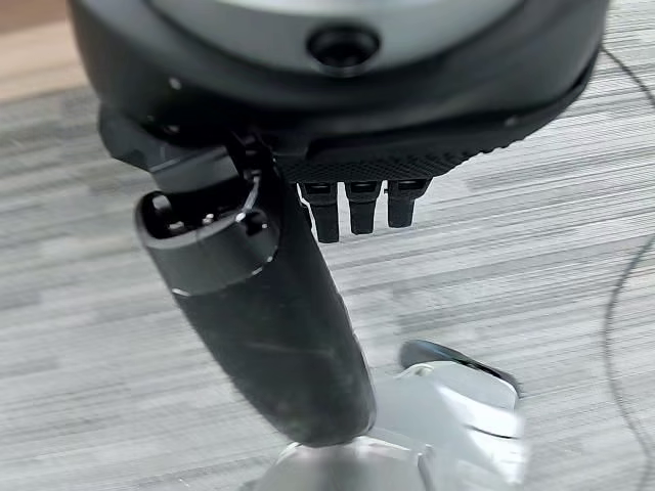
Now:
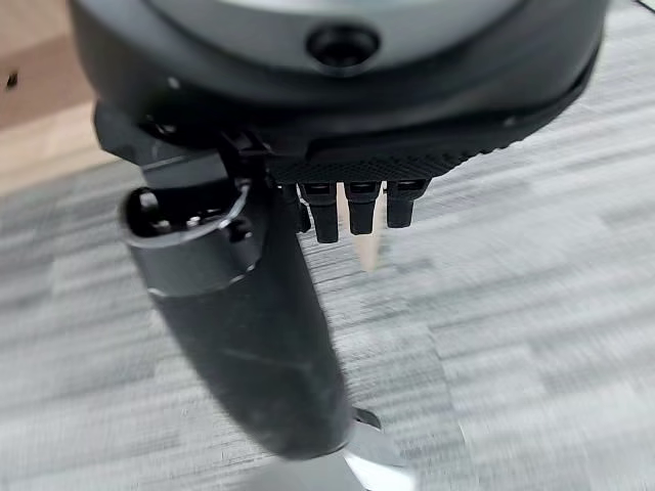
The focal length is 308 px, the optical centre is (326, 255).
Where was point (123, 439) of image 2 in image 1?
[30, 353]
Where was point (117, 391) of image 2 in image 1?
[29, 310]
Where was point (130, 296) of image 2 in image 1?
[52, 226]
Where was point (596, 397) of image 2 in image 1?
[450, 333]
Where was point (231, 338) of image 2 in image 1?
on the gripper
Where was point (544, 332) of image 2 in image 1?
[415, 277]
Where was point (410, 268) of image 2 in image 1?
hidden
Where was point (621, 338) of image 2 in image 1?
[479, 285]
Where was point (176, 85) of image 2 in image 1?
on the gripper
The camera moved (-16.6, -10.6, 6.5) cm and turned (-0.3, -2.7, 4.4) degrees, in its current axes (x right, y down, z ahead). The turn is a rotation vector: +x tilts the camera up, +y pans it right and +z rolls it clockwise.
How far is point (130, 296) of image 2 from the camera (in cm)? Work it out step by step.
In image 1: (52, 226)
Lens distortion: small
Corrected for the turn = (52, 226) rotated by (0.3, 2.7, -4.4) degrees = (75, 245)
Disparity in x = 75 - 130 = -55 px
Pixels from centre = 75 - 326 = -251 px
Depth = (focal length * move right - pixels from centre * move ahead) / disparity = (308 * (-16.6) - (-251) * 6.5) / (-55) = (-5112.8 - (-1631.5)) / (-55) = -3481.3 / (-55) = 63.3 cm
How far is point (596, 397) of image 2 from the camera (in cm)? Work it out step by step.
In image 1: (450, 333)
Lens distortion: small
Corrected for the turn = (450, 333) rotated by (0.3, 2.7, -4.4) degrees = (473, 322)
Disparity in x = 473 - 596 = -123 px
Pixels from centre = 473 - 326 = 147 px
Depth = (focal length * move right - pixels from centre * move ahead) / disparity = (308 * (-16.6) - 147 * 6.5) / (-123) = (-5112.8 - 955.5) / (-123) = -6068.3 / (-123) = 49.3 cm
